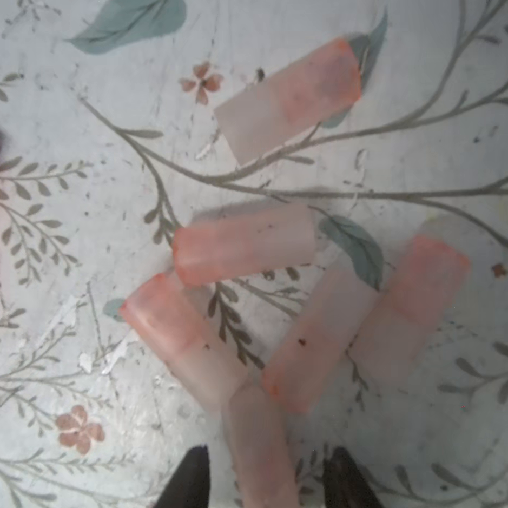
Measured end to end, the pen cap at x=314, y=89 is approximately 0.037 m.
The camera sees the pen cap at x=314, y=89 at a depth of 0.090 m.
